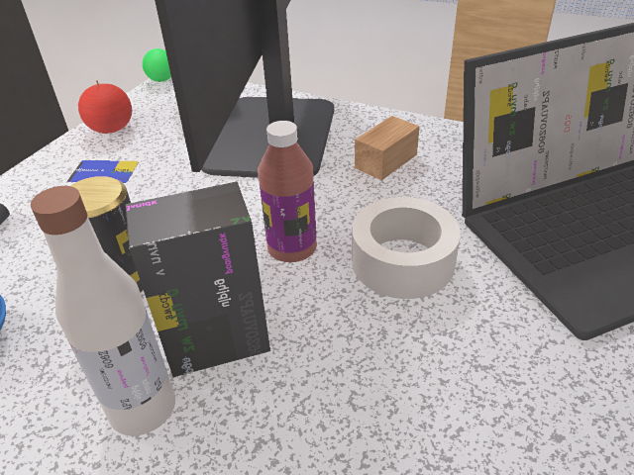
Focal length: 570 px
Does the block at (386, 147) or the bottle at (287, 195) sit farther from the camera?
block

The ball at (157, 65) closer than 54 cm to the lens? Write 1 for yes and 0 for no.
0

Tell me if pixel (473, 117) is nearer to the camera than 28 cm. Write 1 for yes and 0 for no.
0

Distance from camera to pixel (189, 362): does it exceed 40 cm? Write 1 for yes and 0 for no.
1

